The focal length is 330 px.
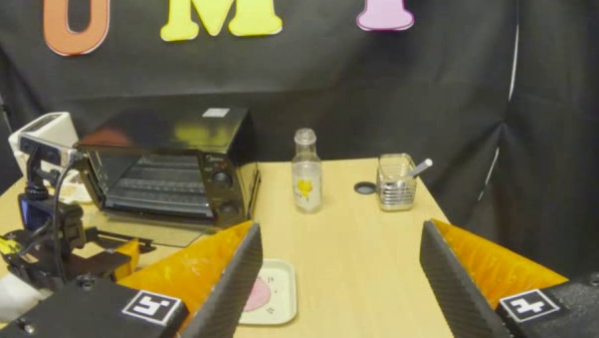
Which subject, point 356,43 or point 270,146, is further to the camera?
point 270,146

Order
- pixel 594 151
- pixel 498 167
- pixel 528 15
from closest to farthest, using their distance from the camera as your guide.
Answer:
1. pixel 594 151
2. pixel 528 15
3. pixel 498 167

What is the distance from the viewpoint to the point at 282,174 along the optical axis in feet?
2.695

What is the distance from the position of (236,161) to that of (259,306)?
28.9cm

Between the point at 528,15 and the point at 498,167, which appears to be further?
the point at 498,167

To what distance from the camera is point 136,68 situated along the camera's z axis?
2.663 feet

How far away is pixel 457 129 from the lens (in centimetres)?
95.5

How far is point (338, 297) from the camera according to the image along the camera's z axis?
47.0cm

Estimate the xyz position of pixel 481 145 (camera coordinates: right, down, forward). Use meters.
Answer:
(0.632, -0.070, 0.992)

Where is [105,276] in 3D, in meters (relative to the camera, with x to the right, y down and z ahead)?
(-0.248, 0.172, 0.333)

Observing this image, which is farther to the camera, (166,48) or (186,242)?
(166,48)

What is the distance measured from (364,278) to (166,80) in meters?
0.784

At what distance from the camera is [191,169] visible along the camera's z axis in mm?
717

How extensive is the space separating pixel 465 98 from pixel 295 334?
89.4cm

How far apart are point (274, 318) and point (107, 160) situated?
0.490m

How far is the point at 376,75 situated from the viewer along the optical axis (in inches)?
34.12

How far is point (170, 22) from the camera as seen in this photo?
77.6 cm

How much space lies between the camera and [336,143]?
0.973 m

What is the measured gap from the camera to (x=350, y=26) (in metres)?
0.797

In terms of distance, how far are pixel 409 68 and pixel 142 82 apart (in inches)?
31.45

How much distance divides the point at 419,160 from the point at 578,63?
62.0 centimetres

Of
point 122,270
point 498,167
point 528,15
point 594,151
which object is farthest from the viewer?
point 498,167

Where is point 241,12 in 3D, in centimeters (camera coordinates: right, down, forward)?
(-17.5, -48.0, 78.0)
